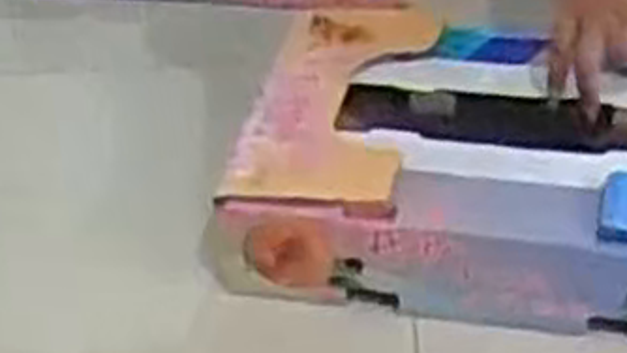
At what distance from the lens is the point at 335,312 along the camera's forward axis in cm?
102.0

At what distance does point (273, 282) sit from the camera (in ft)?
3.327

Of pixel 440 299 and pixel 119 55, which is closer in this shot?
pixel 440 299

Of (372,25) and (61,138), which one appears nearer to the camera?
(372,25)

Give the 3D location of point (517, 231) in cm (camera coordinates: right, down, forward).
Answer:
(13.9, 3.8, 94.3)

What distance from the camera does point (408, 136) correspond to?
1.022 metres

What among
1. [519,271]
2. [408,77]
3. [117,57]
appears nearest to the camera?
[519,271]

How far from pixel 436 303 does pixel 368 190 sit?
10.0 cm

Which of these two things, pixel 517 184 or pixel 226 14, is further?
pixel 226 14

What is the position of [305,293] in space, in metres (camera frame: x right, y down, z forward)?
(-0.006, 0.086, 1.022)

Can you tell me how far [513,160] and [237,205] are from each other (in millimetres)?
199

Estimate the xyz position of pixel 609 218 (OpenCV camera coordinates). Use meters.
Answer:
(0.198, 0.028, 0.929)

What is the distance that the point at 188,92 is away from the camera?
4.216 feet

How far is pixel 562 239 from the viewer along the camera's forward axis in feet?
3.069

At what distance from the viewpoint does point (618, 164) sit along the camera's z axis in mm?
962

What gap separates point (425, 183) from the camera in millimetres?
982

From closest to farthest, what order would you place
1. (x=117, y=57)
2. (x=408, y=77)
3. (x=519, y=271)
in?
(x=519, y=271) < (x=408, y=77) < (x=117, y=57)

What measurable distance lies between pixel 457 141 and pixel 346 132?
3.25 inches

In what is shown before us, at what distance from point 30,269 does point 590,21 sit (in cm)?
46.4

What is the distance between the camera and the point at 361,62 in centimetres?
109.2

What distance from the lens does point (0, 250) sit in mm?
1071

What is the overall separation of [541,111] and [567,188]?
0.105 meters

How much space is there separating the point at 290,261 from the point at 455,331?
0.129 metres
